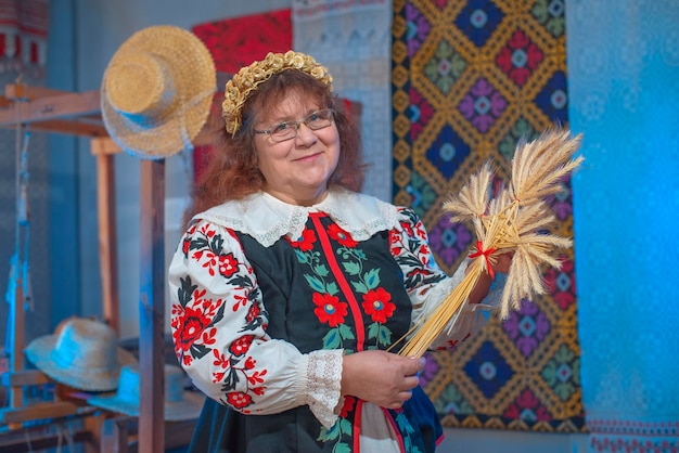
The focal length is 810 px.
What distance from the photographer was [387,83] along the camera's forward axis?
167 inches

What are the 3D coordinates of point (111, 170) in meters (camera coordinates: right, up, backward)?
(-1.33, 0.33, -4.69)

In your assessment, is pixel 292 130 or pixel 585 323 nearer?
pixel 292 130

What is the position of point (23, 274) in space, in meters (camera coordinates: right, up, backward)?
(-1.48, -0.23, -3.76)

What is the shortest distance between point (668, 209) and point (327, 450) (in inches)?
91.8

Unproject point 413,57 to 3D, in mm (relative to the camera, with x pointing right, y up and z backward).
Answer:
(391, 887, -4234)

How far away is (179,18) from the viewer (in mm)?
5090

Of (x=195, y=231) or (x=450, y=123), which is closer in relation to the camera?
(x=195, y=231)

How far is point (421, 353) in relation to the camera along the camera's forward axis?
6.25 ft

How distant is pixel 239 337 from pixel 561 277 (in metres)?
2.51

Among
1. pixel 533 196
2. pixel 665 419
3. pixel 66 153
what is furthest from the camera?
pixel 66 153

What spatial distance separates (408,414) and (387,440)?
0.15 meters

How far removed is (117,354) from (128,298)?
135 centimetres

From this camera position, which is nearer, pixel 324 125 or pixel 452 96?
pixel 324 125

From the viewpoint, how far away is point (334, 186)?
7.15 ft

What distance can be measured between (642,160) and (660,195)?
0.17 meters

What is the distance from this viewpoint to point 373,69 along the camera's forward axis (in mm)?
4270

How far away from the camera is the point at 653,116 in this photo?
11.8ft

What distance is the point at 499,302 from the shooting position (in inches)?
79.5

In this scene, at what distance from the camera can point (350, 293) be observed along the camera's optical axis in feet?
6.24

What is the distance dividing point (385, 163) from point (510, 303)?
238 centimetres

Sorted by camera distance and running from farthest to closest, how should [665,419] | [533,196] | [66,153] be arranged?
[66,153] > [665,419] > [533,196]

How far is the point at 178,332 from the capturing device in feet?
5.95
